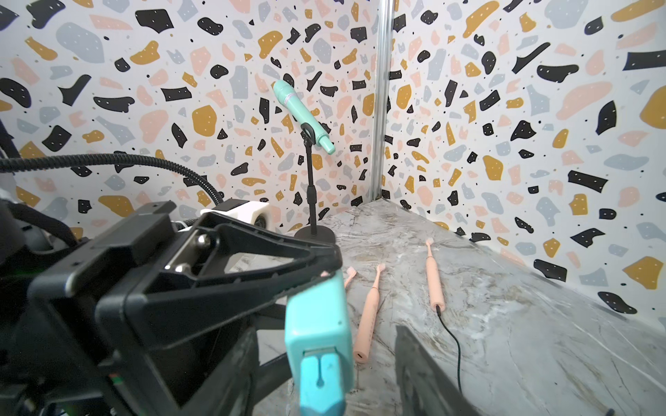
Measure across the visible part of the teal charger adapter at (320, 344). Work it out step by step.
Actual span ≈ 2.4 cm
Edge pixels: (286, 350), (352, 340)
Span in pixels = sqrt((352 - 286)^2 + (350 - 340)^2) = 67 px
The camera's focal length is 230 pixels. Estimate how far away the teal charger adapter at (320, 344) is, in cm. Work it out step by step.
Depth = focal length * actual span / span in pixels = 230 * 2.4 / 67 = 8.2 cm
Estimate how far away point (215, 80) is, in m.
0.536
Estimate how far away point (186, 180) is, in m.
0.566
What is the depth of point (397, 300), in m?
0.457
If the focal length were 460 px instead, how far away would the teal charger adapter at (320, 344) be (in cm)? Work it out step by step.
Depth = focal length * actual span / span in pixels = 460 * 2.4 / 67 = 16.5 cm
